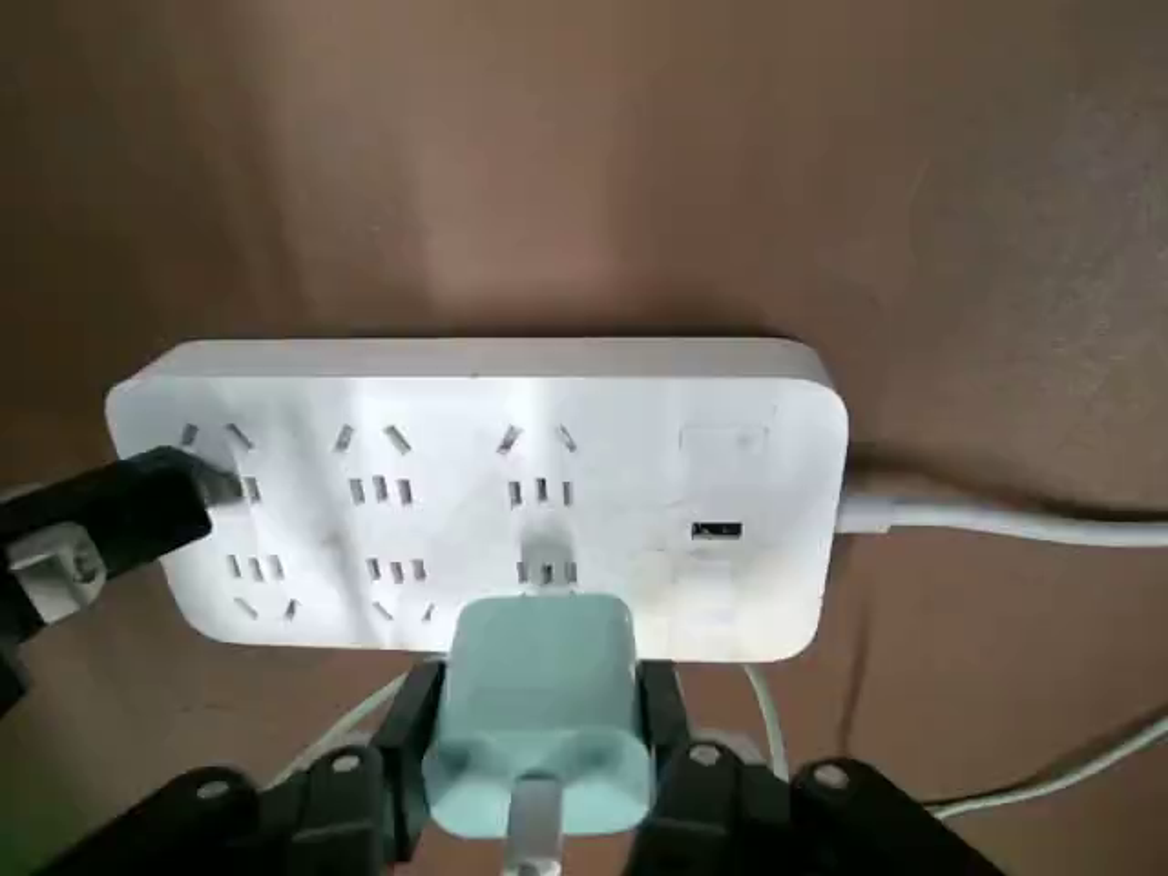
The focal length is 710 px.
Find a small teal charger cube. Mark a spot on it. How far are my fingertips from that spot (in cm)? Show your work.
Where the fingertips would meet: at (547, 688), depth ~ 15.6 cm
Small teal charger cube: at (541, 701), depth ~ 13.2 cm
Forward = object depth - fingertip depth = 13.2 - 15.6 = -2.4 cm
Right of the fingertips ~ 0.0 cm
Down from the fingertips ~ -0.6 cm
Straight-line distance = sqrt(forward**2 + right**2 + down**2) = sqrt((-2.4)**2 + 0.0**2 + (-0.6)**2) = 2.5 cm
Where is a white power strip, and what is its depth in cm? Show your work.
Pixel: (424, 479)
Opposite edges: (243, 500), (836, 500)
Span in pixels = 836 - 243 = 593 px
True span ~ 15.1 cm
Distance from the camera = focal length * true span / span in pixels = 710 * 15.1 / 593 = 18.1 cm
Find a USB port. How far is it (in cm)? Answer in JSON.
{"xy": [703, 530], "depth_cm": 17.8}
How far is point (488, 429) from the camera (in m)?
0.168
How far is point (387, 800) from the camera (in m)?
0.110
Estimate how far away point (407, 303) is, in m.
0.184
